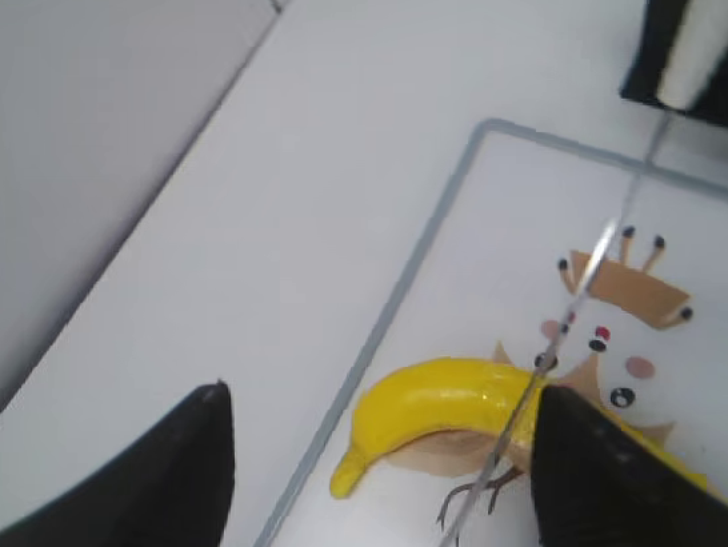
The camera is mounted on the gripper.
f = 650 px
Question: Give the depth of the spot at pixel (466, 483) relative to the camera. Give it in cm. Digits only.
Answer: 33.2

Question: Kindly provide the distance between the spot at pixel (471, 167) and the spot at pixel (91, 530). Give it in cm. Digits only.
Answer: 36.0

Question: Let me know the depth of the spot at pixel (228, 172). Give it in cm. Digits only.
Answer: 45.6

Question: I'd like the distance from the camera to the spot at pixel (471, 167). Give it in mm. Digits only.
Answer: 407

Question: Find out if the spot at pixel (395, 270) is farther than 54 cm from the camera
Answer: No

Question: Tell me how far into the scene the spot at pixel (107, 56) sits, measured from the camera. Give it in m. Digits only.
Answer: 0.411

